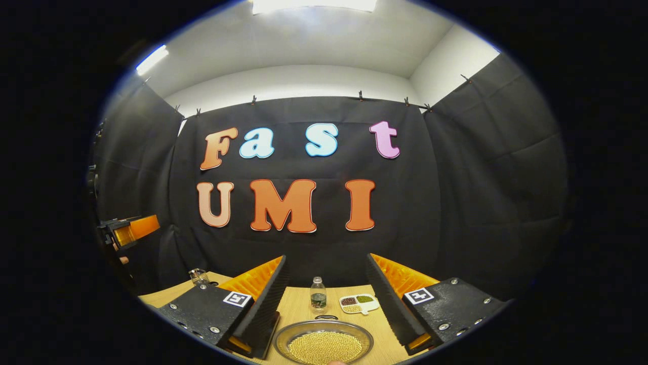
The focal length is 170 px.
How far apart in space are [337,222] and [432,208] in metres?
0.613

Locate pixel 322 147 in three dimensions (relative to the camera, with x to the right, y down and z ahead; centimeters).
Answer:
(-1.3, -26.3, 94.2)

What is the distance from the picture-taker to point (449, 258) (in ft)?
2.087

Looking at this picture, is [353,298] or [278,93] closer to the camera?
[353,298]

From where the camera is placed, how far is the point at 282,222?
2.699 feet

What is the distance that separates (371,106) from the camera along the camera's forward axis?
1047 millimetres

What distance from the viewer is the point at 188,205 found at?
0.741 metres

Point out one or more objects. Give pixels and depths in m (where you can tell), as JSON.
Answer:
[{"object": "round shallow metal pot", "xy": [324, 344]}, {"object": "light wooden table", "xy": [304, 304], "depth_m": 0.534}]

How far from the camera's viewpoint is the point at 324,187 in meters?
0.882

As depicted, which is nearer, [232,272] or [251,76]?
[232,272]

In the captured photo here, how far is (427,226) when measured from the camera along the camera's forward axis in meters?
0.829

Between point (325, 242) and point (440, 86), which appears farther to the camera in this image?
point (440, 86)

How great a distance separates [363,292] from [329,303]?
0.616 feet

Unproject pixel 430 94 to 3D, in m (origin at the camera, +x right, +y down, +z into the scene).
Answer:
(1.323, -1.310, 1.391)

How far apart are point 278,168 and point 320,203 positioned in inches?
12.74

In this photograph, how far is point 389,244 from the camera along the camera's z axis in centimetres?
83.0

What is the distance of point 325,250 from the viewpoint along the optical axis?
0.812 metres

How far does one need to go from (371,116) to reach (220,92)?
184.0cm
